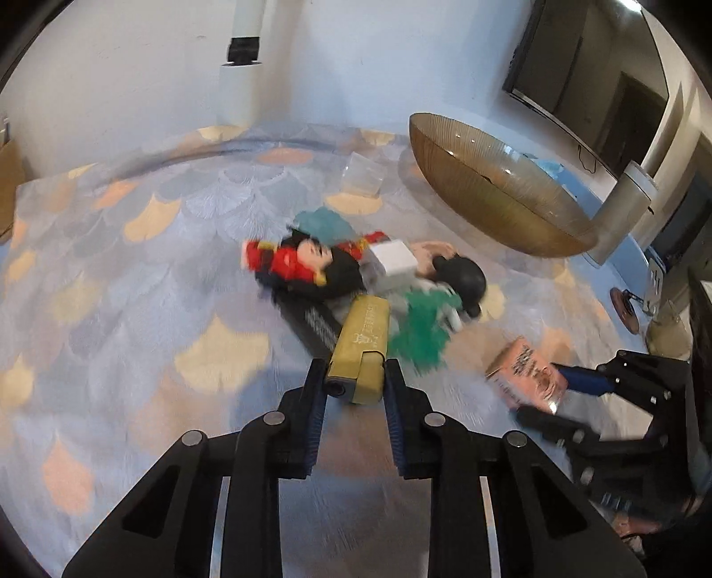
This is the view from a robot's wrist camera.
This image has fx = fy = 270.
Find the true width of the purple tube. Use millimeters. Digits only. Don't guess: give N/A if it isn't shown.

N/A

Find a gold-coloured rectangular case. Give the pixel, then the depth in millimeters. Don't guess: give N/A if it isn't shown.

(363, 343), 123 millimeters

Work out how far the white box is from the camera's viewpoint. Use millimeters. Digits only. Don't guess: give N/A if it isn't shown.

176

